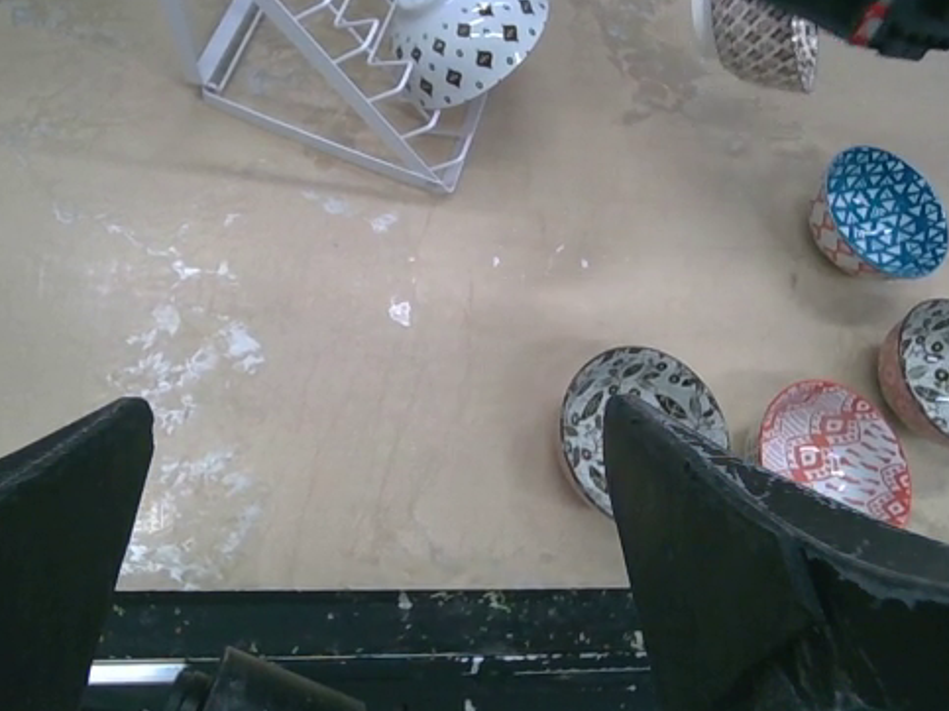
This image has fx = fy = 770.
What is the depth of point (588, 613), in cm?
49.7
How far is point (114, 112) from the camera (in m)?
0.534
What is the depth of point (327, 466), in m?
0.481
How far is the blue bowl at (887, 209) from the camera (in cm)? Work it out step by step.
Physical size ≈ 11.7 cm
Edges: (834, 157), (936, 266)
Size in the image = √((936 - 834)² + (266 - 157)²) = 149 px
Distance = focal length × physical size / size in the image = 770 × 11.7 / 149 = 60.5 cm
